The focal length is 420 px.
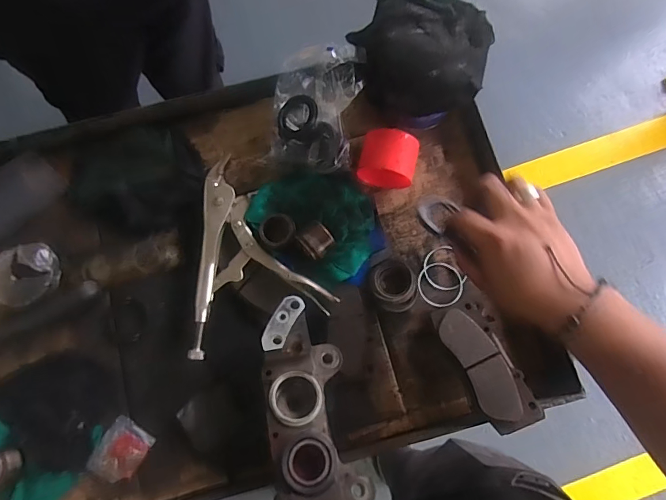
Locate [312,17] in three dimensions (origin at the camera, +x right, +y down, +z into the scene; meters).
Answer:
(-0.080, -0.910, 1.660)

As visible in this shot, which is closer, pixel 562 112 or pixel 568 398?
pixel 568 398

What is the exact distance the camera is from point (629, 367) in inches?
12.90

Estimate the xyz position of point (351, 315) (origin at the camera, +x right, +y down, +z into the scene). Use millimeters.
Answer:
(21, 76, 492)

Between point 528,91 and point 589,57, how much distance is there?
24.7 centimetres

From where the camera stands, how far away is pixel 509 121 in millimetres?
1461

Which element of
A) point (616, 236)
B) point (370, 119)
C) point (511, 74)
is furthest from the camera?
point (511, 74)

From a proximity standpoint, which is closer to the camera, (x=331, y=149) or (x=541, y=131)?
(x=331, y=149)

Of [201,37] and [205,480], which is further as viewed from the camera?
[201,37]

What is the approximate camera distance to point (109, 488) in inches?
18.13

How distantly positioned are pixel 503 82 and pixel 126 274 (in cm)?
140.6

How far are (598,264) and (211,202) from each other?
1264mm

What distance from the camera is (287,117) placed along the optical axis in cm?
51.1

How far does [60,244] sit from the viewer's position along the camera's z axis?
500 millimetres

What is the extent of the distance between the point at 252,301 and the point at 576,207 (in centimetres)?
121.6

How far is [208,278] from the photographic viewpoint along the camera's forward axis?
1.587 feet

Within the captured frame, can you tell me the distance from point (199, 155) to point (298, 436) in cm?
35.2

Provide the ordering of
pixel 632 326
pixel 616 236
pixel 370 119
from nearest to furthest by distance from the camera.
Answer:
pixel 632 326 < pixel 370 119 < pixel 616 236

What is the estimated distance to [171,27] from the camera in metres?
0.79

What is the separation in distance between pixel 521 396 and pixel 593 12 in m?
1.64

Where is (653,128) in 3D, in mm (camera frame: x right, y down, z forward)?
(1088, -411, 1439)

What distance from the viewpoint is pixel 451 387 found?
0.48m

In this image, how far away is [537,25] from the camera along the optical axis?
4.888 ft
